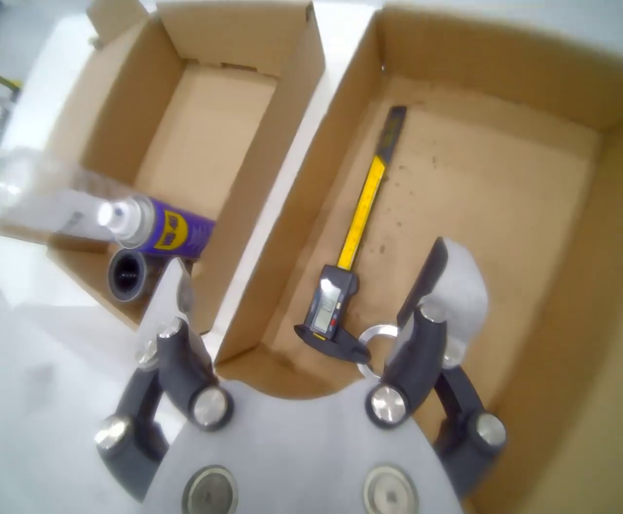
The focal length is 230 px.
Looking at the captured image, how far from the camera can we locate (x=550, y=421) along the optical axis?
123mm

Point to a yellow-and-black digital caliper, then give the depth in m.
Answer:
(361, 214), 0.211 m

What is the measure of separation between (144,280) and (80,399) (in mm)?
280

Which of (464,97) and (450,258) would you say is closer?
(450,258)

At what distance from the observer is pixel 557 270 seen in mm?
168

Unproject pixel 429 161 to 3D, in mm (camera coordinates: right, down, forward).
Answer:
(111, -78, 207)

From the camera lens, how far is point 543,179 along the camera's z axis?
17.9 centimetres

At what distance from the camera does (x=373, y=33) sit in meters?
0.18

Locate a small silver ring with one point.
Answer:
(376,330)

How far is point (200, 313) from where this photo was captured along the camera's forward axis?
8.55 inches

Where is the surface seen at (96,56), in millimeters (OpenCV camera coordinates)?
(-371, -338, 373)

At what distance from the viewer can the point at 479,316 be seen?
0.259 feet

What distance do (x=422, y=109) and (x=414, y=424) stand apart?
0.25 meters

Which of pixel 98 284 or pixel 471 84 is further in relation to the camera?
pixel 98 284

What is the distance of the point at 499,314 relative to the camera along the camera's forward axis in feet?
0.59

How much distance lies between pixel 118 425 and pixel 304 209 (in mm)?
171

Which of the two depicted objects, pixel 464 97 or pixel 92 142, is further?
pixel 92 142

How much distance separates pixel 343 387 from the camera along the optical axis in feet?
0.68

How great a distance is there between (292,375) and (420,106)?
0.907ft
